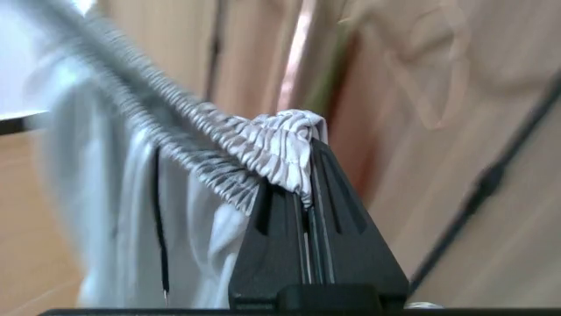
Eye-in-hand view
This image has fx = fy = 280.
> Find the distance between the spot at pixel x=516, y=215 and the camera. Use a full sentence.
In this image, the depth of the spot at pixel x=516, y=215 is roughly 653 millimeters.
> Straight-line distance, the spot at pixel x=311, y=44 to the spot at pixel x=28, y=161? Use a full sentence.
As the crow flies, the spot at pixel x=311, y=44 to the spot at pixel x=28, y=161 is 1497 millimeters.
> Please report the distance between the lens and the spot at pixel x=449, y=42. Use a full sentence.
Relative to the camera, the spot at pixel x=449, y=42 sits at a depth of 608 millimeters.
